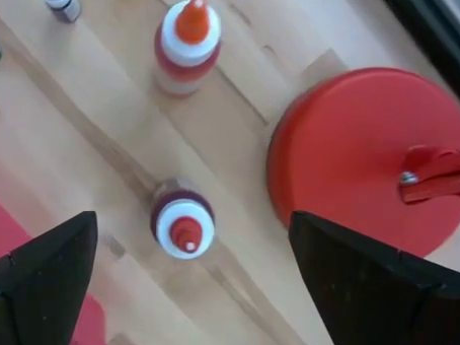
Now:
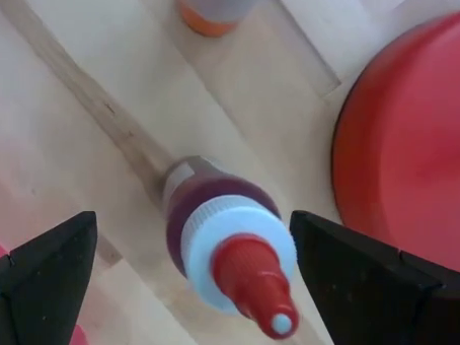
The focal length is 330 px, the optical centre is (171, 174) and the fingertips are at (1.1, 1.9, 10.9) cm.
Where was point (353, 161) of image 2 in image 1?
[278, 175]
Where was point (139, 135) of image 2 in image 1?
[135, 167]
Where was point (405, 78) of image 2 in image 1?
[305, 120]
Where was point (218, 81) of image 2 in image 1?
[186, 127]
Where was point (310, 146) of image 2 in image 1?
[252, 167]
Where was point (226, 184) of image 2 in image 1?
[183, 194]
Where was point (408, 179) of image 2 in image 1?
[316, 185]
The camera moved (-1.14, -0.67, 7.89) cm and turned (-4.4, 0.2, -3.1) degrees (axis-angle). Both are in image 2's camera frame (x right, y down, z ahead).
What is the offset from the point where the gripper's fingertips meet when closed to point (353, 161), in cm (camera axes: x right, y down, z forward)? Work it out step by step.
Same point in image 1: (278, 175)
Lens distortion: small
Without the rotation = (278, 175) rotated by (4.4, -0.2, 3.1) degrees = (277, 155)
Parallax in x = 277 - 353 = -76 px
Pixels from centre = 277 - 171 = 106 px
Depth = (focal length * move right - pixels from centre * move ahead) / parallax = (330 * (-1.14) - 106 * 7.89) / (-76) = (-376.2 - 836.34) / (-76) = -1212.54 / (-76) = 16.0 cm
Right of the camera = (x - centre x) * depth / focal length = (353 - 171) * 16.0 / 330 = 8.8 cm
Down from the camera = (y - centre y) * depth / focal length = (161 - 174) * 16.0 / 330 = -0.6 cm
From the fingertips = (right, down, depth) - fingertips = (8.8, -0.6, 16.0) - (1.1, 1.9, 10.9) = (7.7, -2.5, 5.1) cm
Would the fingertips close on that exact spot? no
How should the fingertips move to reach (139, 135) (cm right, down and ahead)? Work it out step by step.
Same point in image 1: (135, 167)
Lens distortion: small
Without the rotation = (135, 167) rotated by (4.4, -0.2, 3.1) degrees = (135, 140)
Parallax in y = 140 - 135 = 5 px, too small to triangulate
Depth by eye: about 16.9 cm
Right of the camera = (x - centre x) * depth / focal length = (139 - 171) * 16.9 / 330 = -1.6 cm
Down from the camera = (y - centre y) * depth / focal length = (135 - 174) * 16.9 / 330 = -2.0 cm
From the fingertips = (right, down, depth) - fingertips = (-1.6, -2.0, 16.9) - (1.1, 1.9, 10.9) = (-2.7, -3.9, 6.0) cm
Would the fingertips close on that exact spot? no
